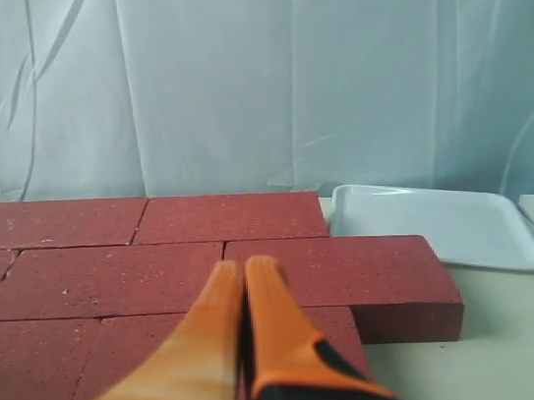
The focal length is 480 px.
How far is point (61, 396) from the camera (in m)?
0.389
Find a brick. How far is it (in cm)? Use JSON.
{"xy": [249, 215], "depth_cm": 63.5}
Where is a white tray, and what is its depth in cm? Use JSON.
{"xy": [477, 230], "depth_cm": 67.3}
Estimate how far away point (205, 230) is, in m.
0.603
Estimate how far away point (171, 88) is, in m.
0.733
